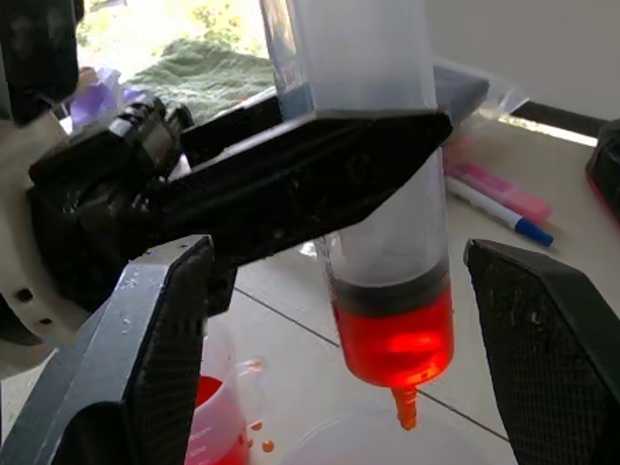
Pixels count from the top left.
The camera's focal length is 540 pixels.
Given the point at <353, 147> and the point at <561, 321>, the farther one from the lens is the point at <353, 147>.
The point at <25, 214> has a depth from the camera of 5 in.
The point at <362, 56> lies at roughly 5 in from the camera.
Of the pair the point at <409, 191> and the point at <131, 411>, the one farther out is the point at <409, 191>.
The direct distance between the point at <409, 191> and the point at <602, 407> works out to 3 in.
